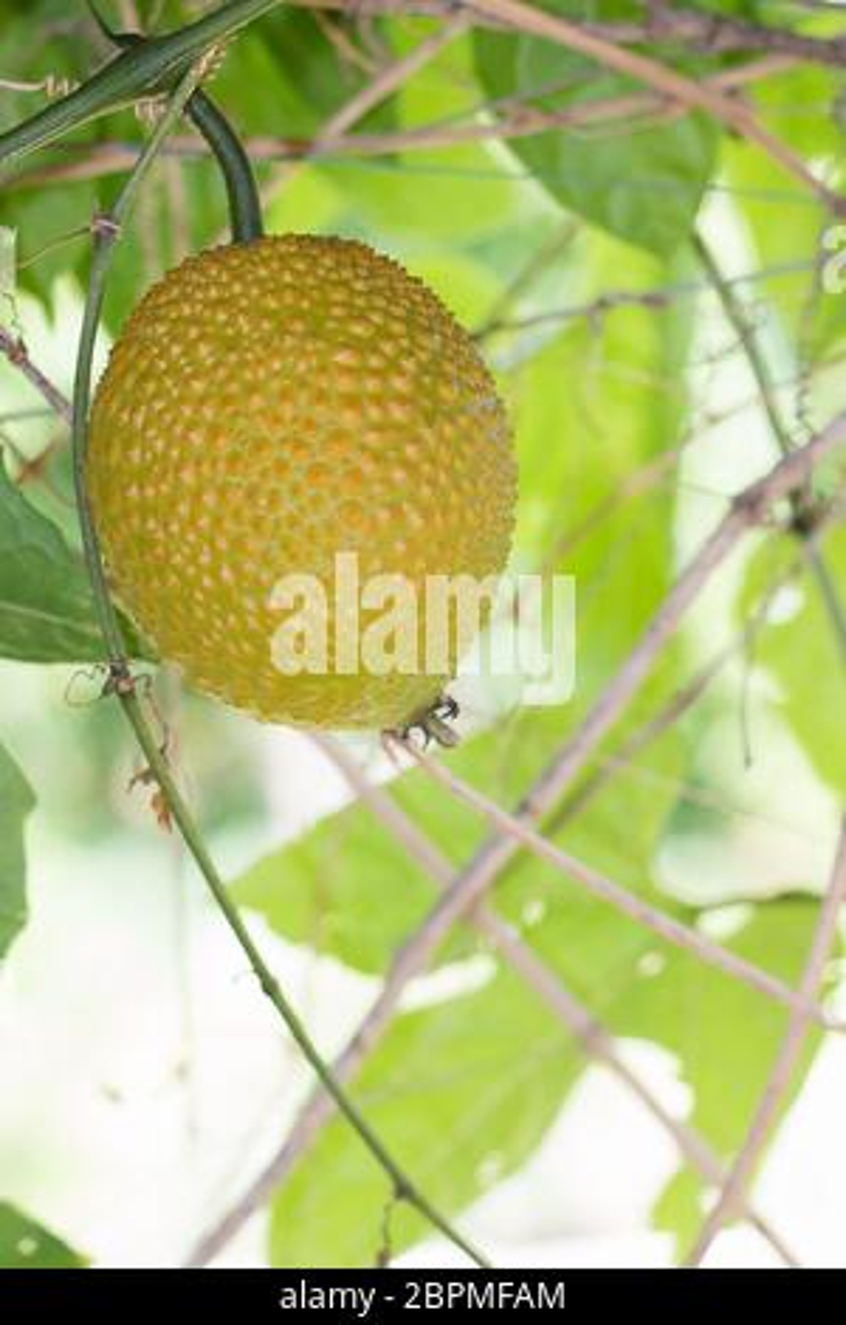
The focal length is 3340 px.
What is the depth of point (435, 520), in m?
0.758
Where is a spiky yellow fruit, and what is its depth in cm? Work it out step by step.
Location: (291, 466)
Edges: (269, 714), (314, 241)
Size in pixels = √((314 − 269)² + (714 − 241)²) = 475 px
True size ≈ 10.9 cm
Depth = focal length × true size / size in pixels = 3340 × 10.9 / 475 = 76.6 cm
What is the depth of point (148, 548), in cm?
76.9
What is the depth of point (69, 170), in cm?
106.8
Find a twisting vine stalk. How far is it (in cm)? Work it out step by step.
Location: (139, 720)
Edges: (97, 221), (477, 1261)
Size in pixels = √((477 − 97)² + (1261 − 221)²) = 1107 px
True size ≈ 24.9 cm
Depth = focal length × true size / size in pixels = 3340 × 24.9 / 1107 = 75.1 cm
